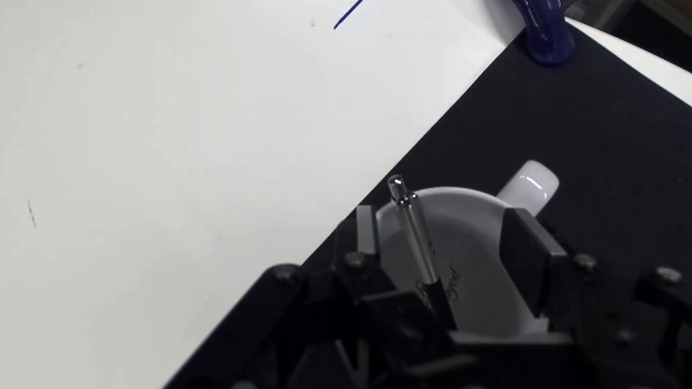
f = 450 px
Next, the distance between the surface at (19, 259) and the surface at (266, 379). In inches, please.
11.6 in

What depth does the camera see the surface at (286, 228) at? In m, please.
0.290 m

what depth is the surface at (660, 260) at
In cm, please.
25.9 cm

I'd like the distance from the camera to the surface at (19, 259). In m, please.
0.306 m

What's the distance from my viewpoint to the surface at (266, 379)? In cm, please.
9.3 cm

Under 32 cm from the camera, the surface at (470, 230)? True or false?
True

